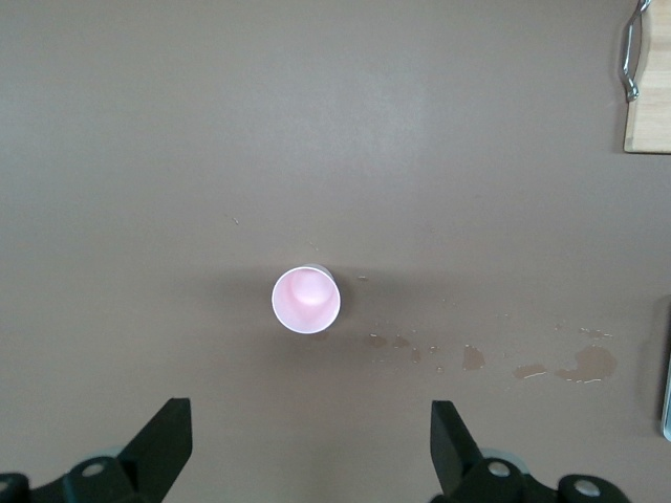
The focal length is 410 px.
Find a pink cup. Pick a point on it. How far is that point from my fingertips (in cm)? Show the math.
Where the fingertips would meet: at (313, 409), depth ≈ 16.4 cm
Pink cup: at (306, 296), depth ≈ 52.5 cm
Forward = object depth - fingertip depth = 52.5 - 16.4 = 36.1 cm
Right of the fingertips ≈ -3.1 cm
Down from the fingertips ≈ -1.1 cm
Straight-line distance = √(forward² + right² + down²) = √(36.1² + (-3.1)² + (-1.1)²) = 36.2 cm
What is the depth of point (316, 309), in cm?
51.9
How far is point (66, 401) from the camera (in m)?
0.56
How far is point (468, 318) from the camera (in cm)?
53.3
